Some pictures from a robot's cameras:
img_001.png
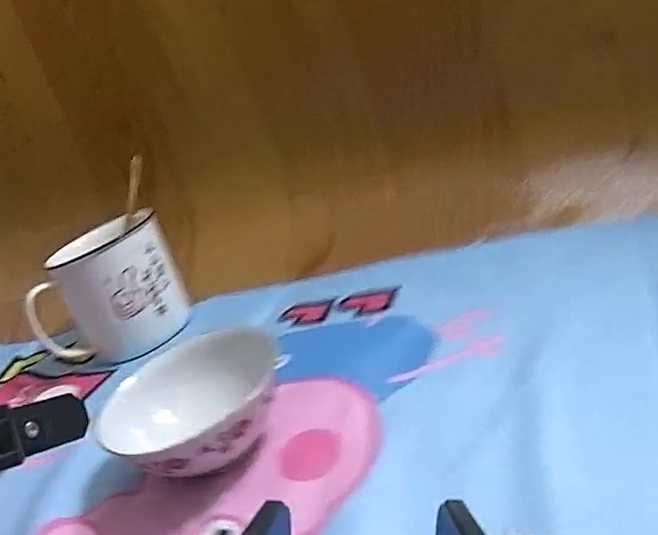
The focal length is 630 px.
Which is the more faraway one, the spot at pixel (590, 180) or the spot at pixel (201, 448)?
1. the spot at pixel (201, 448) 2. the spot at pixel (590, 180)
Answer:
2
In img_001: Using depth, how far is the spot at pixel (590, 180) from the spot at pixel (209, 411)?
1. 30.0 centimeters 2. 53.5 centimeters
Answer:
1
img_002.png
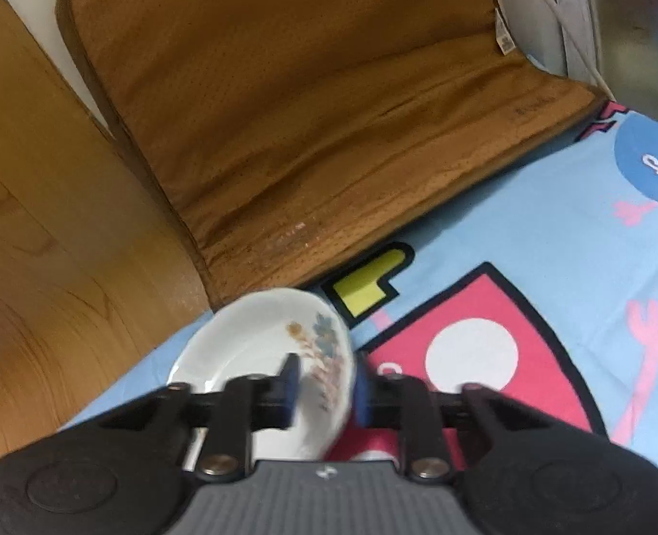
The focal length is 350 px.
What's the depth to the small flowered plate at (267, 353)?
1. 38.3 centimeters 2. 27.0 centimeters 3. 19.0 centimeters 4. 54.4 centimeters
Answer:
3
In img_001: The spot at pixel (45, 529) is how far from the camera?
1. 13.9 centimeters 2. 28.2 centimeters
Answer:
2
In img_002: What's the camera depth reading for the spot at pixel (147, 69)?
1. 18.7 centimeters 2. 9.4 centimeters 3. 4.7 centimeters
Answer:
1
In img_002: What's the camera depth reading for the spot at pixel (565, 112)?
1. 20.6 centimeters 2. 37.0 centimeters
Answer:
1
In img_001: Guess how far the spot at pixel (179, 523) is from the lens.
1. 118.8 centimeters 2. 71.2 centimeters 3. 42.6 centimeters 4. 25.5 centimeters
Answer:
4
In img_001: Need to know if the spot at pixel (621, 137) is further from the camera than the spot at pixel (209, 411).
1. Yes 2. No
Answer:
1
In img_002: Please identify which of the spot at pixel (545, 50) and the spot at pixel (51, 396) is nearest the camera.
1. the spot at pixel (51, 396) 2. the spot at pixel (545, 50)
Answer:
1
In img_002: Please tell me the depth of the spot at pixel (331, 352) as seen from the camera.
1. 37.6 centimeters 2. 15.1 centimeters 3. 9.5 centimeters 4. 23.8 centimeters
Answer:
2
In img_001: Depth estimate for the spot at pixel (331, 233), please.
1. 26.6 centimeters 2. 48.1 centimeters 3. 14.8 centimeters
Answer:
2
